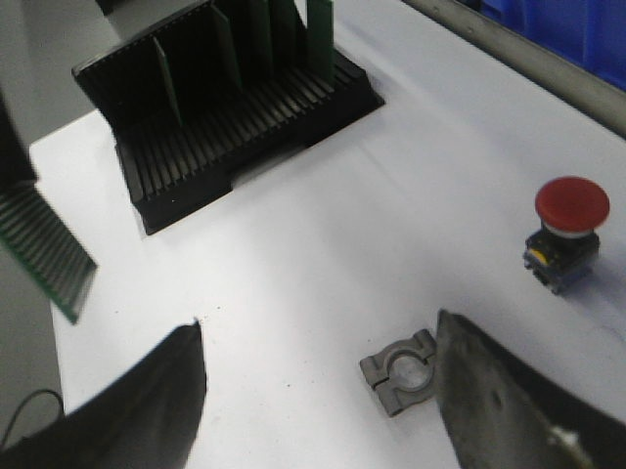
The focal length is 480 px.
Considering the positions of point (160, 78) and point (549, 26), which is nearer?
point (549, 26)

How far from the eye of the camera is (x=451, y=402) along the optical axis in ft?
0.344

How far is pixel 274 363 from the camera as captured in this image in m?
0.350

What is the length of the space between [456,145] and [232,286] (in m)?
0.229

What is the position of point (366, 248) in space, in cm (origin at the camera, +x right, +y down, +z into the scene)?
(4.5, 2.0, 38.7)

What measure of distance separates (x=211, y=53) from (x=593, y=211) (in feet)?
1.367

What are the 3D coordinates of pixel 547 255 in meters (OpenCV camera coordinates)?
(0.147, 0.020, 0.301)

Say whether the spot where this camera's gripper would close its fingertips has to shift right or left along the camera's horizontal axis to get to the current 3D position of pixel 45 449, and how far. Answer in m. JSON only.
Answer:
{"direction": "left", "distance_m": 0.040}

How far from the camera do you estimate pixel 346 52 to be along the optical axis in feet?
1.779

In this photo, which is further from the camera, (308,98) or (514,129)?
(308,98)

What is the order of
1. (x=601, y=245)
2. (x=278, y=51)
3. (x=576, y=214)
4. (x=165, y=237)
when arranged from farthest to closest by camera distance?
1. (x=278, y=51)
2. (x=165, y=237)
3. (x=601, y=245)
4. (x=576, y=214)

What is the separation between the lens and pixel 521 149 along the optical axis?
400mm

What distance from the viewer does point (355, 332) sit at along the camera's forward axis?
1.141ft

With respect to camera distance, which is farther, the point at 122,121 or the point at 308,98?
the point at 122,121

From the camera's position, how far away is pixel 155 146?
496 millimetres

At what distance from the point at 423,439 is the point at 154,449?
0.251m

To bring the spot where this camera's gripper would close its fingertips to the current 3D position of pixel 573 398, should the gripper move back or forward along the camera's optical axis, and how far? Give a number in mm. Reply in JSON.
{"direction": "back", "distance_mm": 39}

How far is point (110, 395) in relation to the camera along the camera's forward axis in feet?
0.271

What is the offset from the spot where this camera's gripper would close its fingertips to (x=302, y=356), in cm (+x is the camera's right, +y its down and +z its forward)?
(-0.8, 6.4, 23.2)

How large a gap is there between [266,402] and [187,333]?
25.1 centimetres

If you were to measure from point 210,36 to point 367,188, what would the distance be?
0.829 feet

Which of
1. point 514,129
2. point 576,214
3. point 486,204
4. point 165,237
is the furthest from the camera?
point 165,237

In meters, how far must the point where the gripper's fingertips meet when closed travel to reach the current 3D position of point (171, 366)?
0.038

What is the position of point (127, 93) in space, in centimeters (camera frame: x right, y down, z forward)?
(-19.8, -14.2, 52.7)

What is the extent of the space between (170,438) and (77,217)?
1.541 feet

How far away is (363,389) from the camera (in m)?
0.323

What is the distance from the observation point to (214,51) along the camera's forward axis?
53.5cm
